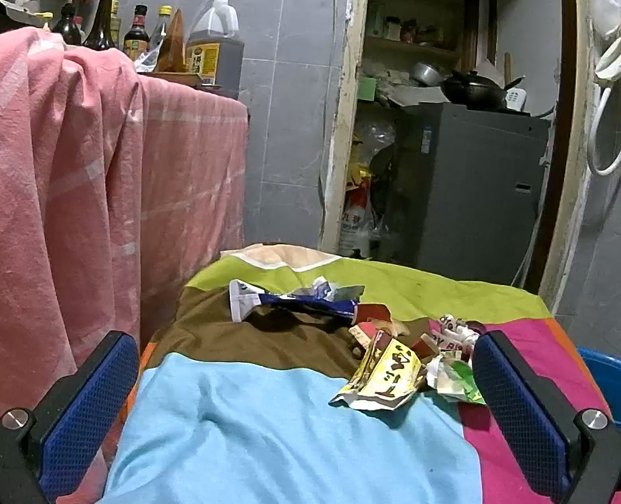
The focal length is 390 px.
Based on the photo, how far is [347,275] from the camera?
1.823 ft

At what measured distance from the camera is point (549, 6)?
1.174 m

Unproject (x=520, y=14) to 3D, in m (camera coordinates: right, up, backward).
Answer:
(1.029, 1.117, -1.425)

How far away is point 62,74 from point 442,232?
132.7 cm

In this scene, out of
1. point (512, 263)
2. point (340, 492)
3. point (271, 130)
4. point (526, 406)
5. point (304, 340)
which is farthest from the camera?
point (512, 263)

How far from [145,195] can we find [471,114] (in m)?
1.197

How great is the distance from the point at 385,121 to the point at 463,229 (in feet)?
2.961

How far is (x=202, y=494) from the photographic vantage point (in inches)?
7.63

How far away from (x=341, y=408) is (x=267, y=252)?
28.3 centimetres

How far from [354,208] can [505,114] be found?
0.864 m

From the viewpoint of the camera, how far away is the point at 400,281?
56.1cm

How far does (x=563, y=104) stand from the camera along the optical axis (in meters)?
0.956

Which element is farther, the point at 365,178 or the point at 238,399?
the point at 365,178

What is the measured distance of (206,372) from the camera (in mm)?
295

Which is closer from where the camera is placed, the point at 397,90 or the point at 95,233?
the point at 95,233

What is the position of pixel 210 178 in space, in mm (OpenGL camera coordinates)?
(-147, 107, -555)

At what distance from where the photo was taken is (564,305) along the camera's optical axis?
1040 mm

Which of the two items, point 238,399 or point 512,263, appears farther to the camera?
point 512,263

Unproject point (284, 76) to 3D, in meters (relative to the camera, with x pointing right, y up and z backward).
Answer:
(-0.061, 0.412, -0.854)

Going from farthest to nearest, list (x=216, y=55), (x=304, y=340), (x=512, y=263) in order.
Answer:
(x=512, y=263) → (x=216, y=55) → (x=304, y=340)

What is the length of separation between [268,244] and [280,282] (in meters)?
0.099

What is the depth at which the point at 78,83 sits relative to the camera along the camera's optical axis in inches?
7.38

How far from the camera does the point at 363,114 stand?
6.511 ft
